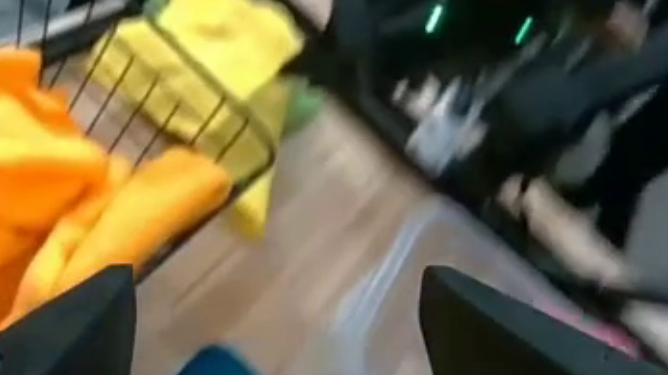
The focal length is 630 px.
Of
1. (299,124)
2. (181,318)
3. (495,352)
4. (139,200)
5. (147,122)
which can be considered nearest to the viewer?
(495,352)

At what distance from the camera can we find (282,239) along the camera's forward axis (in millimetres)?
575

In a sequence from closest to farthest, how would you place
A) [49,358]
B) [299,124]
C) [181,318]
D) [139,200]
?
1. [49,358]
2. [139,200]
3. [181,318]
4. [299,124]

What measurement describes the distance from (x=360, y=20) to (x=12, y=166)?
262mm

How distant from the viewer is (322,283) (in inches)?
22.57

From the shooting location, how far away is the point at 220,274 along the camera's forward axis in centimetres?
51.1

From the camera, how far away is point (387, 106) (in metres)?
0.769

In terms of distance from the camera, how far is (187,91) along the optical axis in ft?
1.776

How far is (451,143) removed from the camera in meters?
0.775

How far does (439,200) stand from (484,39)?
272 mm

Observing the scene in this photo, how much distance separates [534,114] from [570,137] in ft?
0.133

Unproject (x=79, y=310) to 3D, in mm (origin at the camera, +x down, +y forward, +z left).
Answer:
(17, 80, 34)

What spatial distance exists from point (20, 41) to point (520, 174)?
50.2 centimetres

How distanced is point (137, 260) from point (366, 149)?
42.4 cm

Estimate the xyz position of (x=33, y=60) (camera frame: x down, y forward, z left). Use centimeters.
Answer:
(-9.2, 42.0, 21.5)

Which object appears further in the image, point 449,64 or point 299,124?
point 299,124

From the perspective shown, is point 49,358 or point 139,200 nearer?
point 49,358

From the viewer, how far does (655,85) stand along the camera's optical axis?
61.8cm

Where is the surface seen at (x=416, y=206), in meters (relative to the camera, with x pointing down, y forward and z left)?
(0.021, 0.717, -0.089)

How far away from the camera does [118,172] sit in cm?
41.5

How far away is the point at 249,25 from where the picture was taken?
60.9 centimetres

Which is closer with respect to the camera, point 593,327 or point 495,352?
point 495,352

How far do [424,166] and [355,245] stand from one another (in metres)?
0.158
